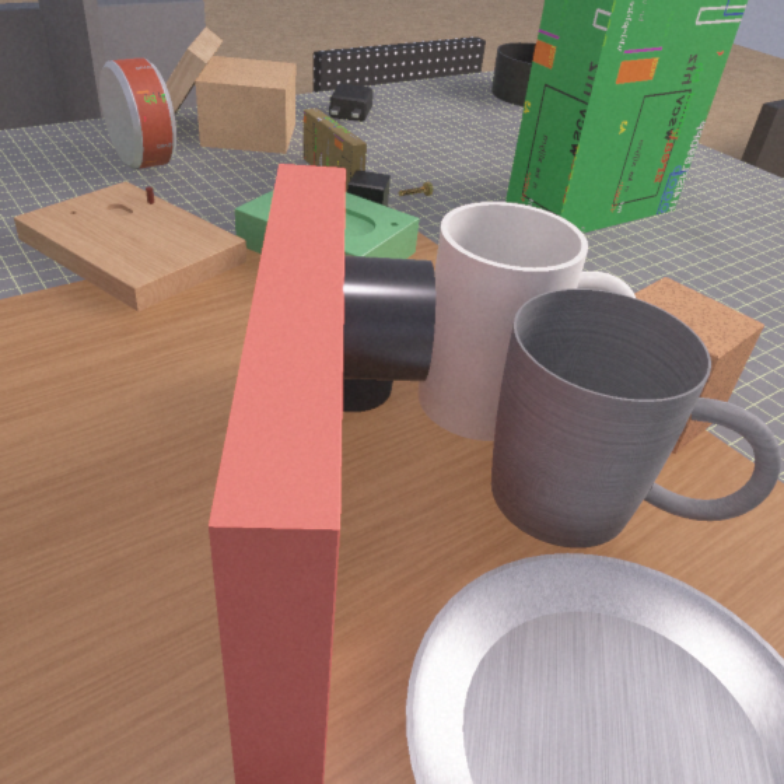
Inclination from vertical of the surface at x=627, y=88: 0°
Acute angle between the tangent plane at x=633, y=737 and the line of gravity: 90°
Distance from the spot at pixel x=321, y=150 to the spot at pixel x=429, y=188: 10 cm
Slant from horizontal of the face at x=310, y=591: 90°
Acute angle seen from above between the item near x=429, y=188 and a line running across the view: 32°
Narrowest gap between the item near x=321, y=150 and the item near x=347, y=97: 10 cm
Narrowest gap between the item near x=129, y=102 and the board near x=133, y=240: 4 cm
